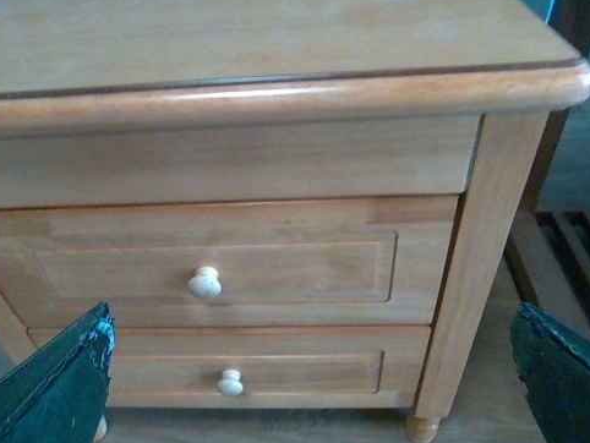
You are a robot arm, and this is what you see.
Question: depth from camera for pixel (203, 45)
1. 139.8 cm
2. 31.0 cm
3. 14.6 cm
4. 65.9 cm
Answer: 2.

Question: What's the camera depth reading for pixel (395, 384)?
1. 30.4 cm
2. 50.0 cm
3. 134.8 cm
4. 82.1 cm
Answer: 2.

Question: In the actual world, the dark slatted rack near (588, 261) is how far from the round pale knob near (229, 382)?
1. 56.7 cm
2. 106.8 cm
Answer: 1.

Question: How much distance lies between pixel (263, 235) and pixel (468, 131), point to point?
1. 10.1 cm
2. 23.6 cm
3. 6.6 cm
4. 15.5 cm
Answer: 4.

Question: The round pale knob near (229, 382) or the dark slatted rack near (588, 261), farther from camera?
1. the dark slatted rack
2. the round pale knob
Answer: 1.

